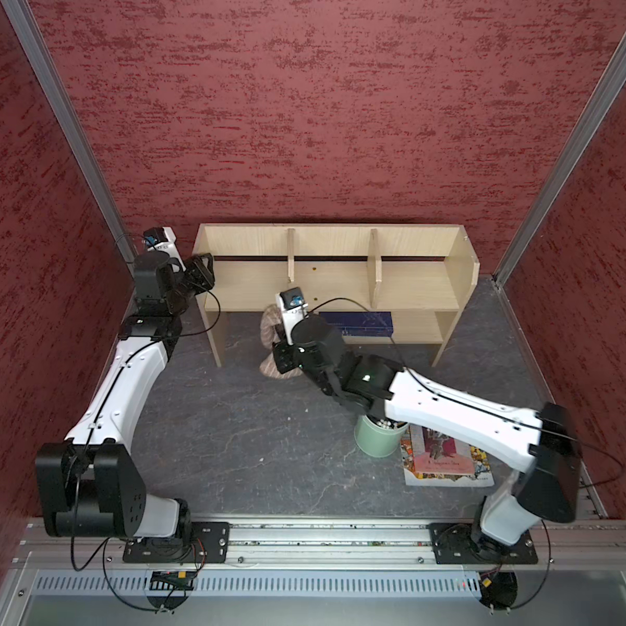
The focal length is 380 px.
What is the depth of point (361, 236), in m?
0.843
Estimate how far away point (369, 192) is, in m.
1.025
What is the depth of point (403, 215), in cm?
109.6
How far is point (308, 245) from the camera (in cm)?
86.2
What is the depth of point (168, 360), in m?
0.597
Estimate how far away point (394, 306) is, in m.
0.820
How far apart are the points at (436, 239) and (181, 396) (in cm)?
72.6
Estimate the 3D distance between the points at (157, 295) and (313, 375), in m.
0.280
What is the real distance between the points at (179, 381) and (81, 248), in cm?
41.7
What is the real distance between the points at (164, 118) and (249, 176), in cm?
23.4
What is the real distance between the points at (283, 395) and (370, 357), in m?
0.448
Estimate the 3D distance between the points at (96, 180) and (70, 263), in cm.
23.8
